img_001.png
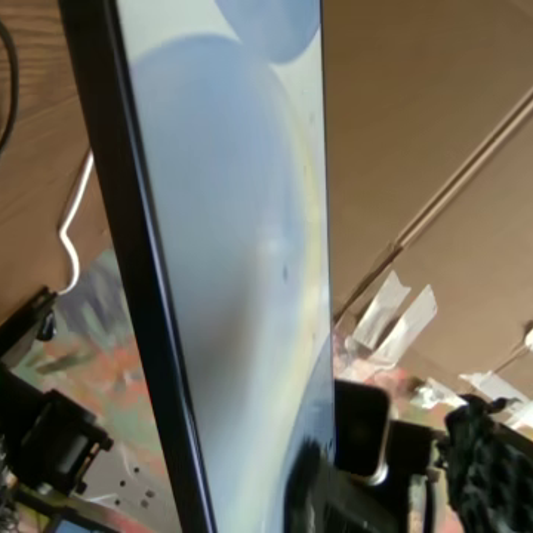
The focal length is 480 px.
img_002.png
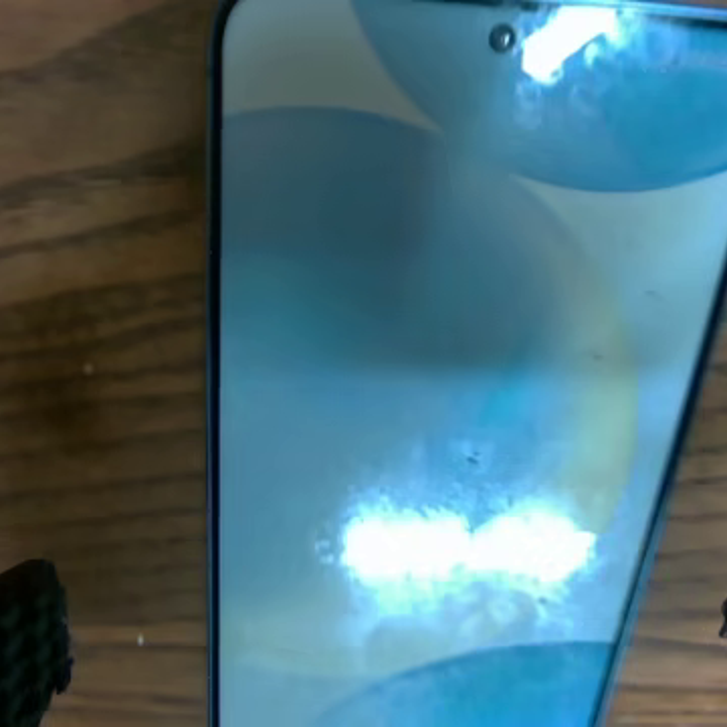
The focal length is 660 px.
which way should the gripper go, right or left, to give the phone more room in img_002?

left

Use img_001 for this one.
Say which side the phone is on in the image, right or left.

right

